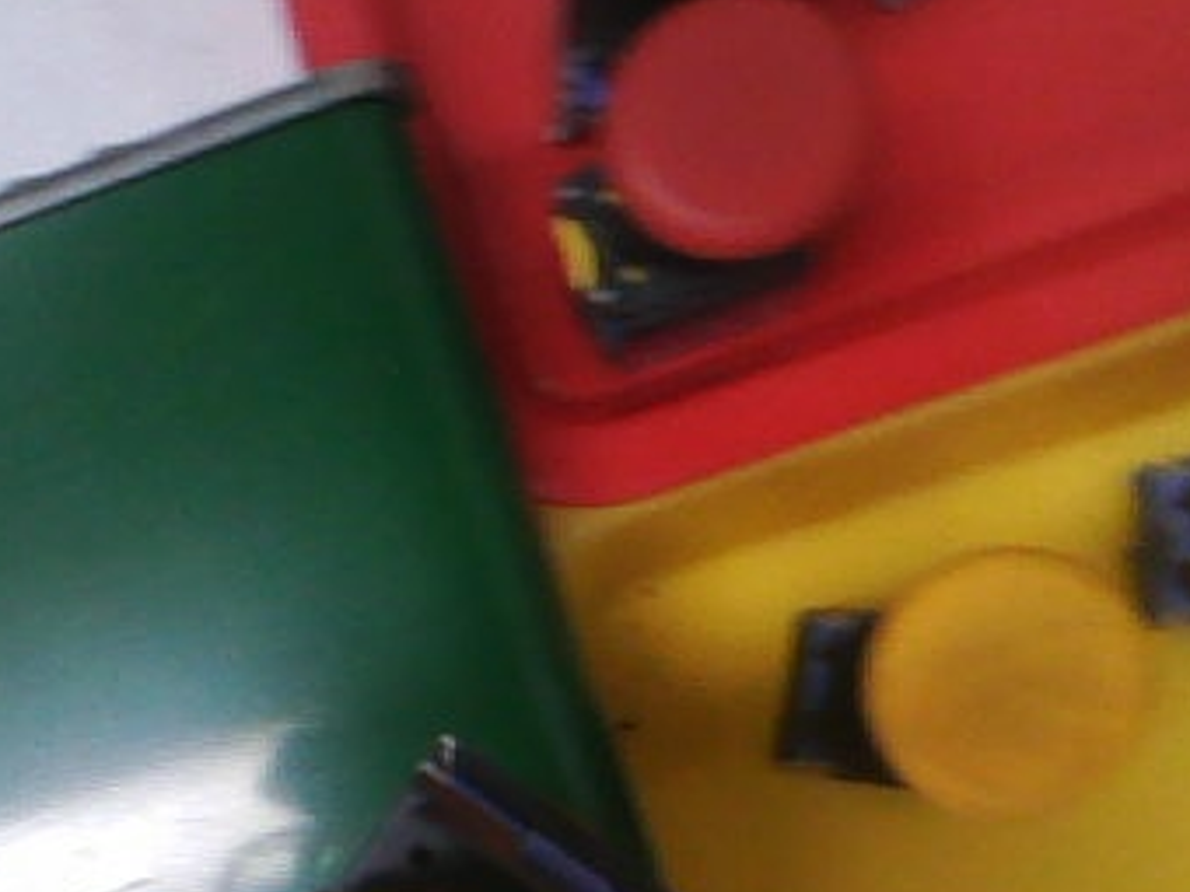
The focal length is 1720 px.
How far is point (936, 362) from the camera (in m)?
0.28
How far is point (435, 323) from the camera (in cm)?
25.2
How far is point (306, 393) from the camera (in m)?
0.25
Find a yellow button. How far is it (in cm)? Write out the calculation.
Location: (1006, 690)
Edges: (866, 683), (1149, 683)
Span in pixels = 1149 − 866 = 283 px
Actual span ≈ 3.8 cm
Depth = focal length × actual span / span in pixels = 1720 × 3.8 / 283 = 23.1 cm
